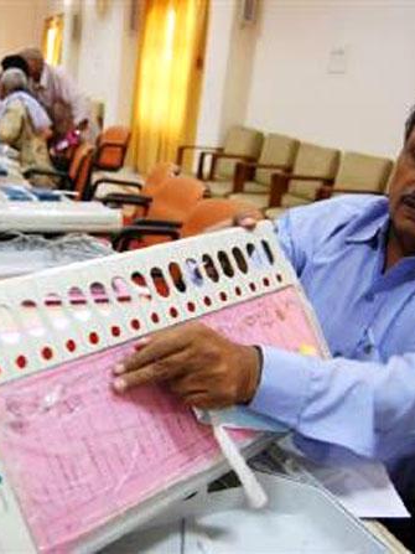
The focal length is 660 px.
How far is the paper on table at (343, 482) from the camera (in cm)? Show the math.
Edges: (288, 435), (388, 519)
Physical size ≈ 16.5 cm
Apparent size = √((388 - 288)² + (519 - 435)²) = 131 px
Depth = focal length × physical size / apparent size = 660 × 16.5 / 131 = 83.1 cm
